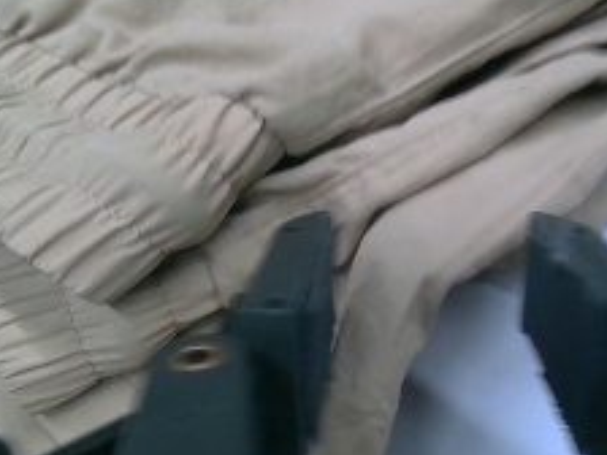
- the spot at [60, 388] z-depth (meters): 0.14
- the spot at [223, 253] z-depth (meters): 0.14
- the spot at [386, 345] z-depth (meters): 0.12
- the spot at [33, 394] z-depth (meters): 0.14
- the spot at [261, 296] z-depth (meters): 0.08
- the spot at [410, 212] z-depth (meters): 0.13
